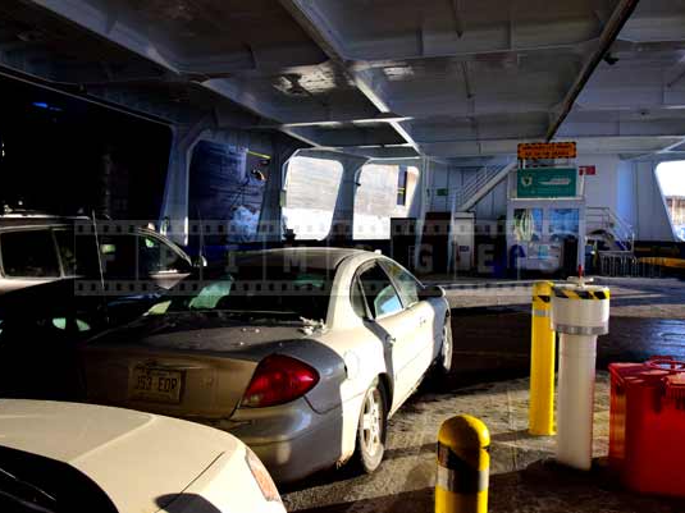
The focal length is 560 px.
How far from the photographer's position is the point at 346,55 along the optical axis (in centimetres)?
1098

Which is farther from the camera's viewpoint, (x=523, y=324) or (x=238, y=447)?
(x=523, y=324)

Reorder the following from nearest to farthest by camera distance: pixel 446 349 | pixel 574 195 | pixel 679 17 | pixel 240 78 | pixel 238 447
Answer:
pixel 238 447
pixel 446 349
pixel 679 17
pixel 240 78
pixel 574 195

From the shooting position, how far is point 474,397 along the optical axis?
5.44 meters

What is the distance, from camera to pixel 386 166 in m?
34.4

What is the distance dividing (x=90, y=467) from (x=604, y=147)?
84.0ft

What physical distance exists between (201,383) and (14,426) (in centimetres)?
112

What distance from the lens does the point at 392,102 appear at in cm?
1565

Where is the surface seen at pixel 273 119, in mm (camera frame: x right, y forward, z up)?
(-2121, 16996, 4198)

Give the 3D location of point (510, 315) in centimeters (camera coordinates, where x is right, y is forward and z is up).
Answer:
(324, 1085, -114)

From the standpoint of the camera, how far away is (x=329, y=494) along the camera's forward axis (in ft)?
11.1

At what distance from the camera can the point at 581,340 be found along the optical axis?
143 inches

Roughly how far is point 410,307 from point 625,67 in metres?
11.7

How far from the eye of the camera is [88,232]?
5424mm

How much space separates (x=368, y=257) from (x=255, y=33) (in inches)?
308

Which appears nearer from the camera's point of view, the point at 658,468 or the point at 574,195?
the point at 658,468

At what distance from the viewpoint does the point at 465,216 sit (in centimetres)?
2162

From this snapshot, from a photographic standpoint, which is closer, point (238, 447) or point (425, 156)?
point (238, 447)

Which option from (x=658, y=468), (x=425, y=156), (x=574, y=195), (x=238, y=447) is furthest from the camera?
(x=425, y=156)

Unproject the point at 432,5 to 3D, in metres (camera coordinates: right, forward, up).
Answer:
(1.54, 9.63, 4.32)

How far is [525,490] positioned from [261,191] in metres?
20.1

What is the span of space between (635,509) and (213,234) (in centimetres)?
1741

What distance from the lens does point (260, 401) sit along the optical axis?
2.95m
